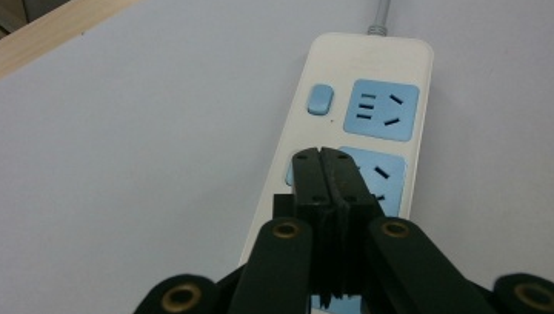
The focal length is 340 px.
[request] Could you estimate how far pixel (519, 76) is from the camera? Use cm.
[reply] 19.4
[request] Using depth, how far is pixel (17, 279) from pixel (239, 257)? Use cm.
[reply] 14.3
[request] Can you tell how far pixel (439, 96) is from the camera? Use cm.
[reply] 20.1
[request] Check the photo: how much farther is pixel (239, 257) than pixel (300, 153)? Use cm.
[reply] 6.1
[request] What's the z-distance of pixel (17, 279) from the camera? Use cm.
[reply] 21.4
[request] I want to know how far pixel (271, 187) is from the camera. Use cm.
[reply] 16.9
[request] Give me the depth of pixel (145, 134). Use cm.
[reply] 24.0
[request] Measure how far pixel (145, 134) and pixel (300, 153) are from each other. Use cm.
[reply] 15.4
